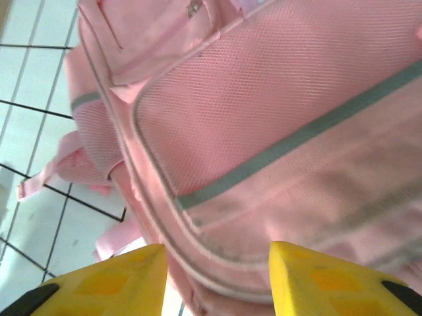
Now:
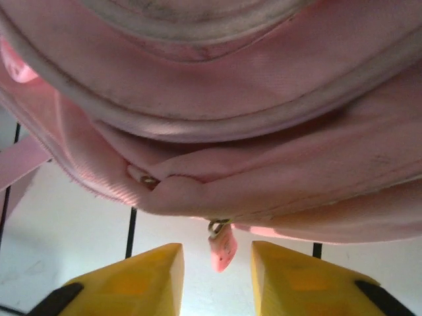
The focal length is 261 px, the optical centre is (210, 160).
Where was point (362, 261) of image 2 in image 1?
out of view
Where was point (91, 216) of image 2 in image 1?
hidden
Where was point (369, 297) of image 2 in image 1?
on the gripper
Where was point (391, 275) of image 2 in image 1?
out of view
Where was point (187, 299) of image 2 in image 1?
out of view
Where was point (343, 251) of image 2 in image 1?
out of view
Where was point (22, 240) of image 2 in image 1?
hidden
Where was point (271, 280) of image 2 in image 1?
on the gripper
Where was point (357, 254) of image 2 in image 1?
out of view
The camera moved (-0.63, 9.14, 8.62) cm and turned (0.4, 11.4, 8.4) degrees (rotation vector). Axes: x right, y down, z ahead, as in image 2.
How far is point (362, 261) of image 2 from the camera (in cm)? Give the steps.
Same point in image 1: out of view, so can't triangulate
Depth by eye ≈ 11.7 cm
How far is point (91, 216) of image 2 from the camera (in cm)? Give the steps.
Same point in image 1: hidden, so can't triangulate
Depth by eye ≈ 15.7 cm
